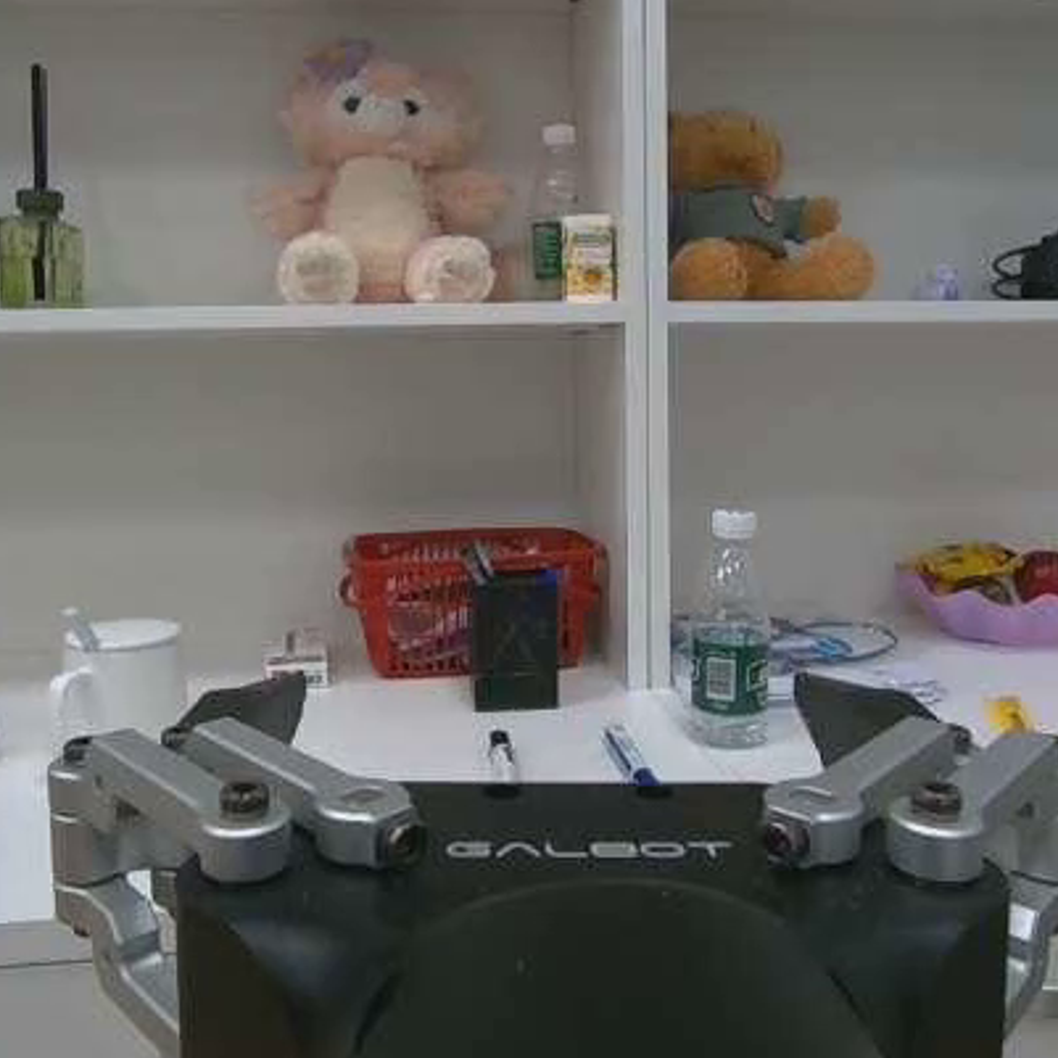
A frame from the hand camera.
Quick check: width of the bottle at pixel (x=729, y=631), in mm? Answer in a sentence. The width across the bottle at pixel (x=729, y=631) works out to 57 millimeters.
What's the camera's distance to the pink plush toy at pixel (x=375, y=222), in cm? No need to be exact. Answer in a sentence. The pink plush toy at pixel (x=375, y=222) is at a depth of 97 centimeters.
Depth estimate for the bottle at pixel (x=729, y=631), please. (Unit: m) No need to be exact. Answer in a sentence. The range from the camera to the bottle at pixel (x=729, y=631) is 0.77 meters.
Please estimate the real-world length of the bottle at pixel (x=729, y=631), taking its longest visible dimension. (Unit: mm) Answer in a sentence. Tip to tip, the bottle at pixel (x=729, y=631) measures about 178 millimeters.
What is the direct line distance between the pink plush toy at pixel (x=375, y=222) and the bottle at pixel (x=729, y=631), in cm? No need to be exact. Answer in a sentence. In the real scene, the pink plush toy at pixel (x=375, y=222) and the bottle at pixel (x=729, y=631) are separated by 49 centimeters, point to point.
